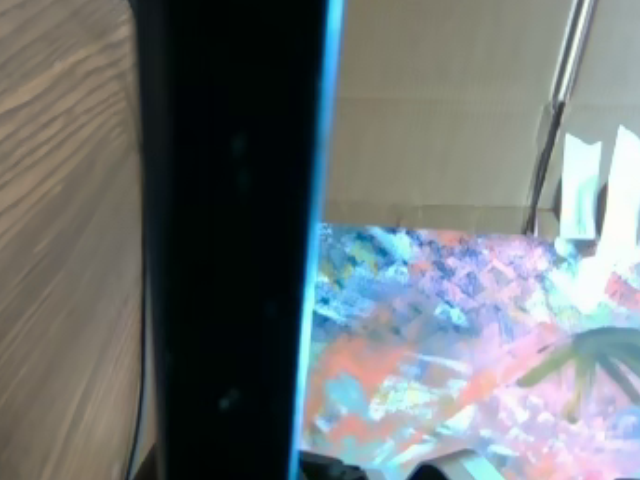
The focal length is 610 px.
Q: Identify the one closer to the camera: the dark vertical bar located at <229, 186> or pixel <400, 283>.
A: dark vertical bar located at <229, 186>
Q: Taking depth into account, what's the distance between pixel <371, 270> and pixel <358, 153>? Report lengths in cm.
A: 21.0
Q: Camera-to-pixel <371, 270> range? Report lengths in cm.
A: 100.0
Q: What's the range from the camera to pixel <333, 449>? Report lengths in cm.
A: 120.4
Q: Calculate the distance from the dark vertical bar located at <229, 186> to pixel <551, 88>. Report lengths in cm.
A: 86.7
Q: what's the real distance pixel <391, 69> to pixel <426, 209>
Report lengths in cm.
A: 21.5
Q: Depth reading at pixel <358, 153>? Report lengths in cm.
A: 88.3
